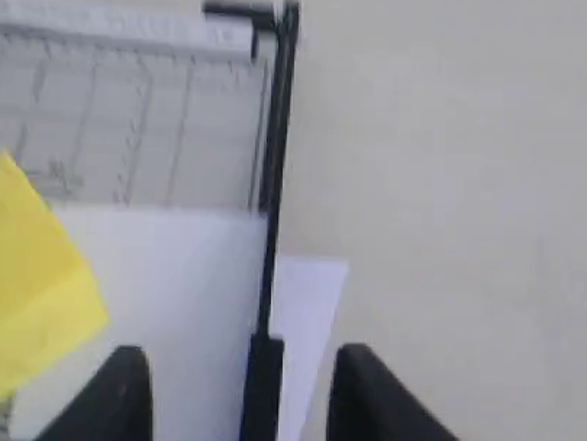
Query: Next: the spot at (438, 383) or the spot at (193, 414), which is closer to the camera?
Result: The spot at (193, 414), by the look of it.
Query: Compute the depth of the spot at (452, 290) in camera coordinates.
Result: Around 383 millimeters.
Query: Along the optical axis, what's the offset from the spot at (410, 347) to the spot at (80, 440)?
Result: Approximately -282 millimeters.
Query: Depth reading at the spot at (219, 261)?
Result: Estimated at 335 millimeters.
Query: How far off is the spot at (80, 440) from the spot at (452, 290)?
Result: Somewhere around 318 millimeters.
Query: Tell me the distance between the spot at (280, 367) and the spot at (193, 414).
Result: Roughly 117 millimeters in a straight line.
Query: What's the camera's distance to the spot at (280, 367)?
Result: 200 millimeters or so.
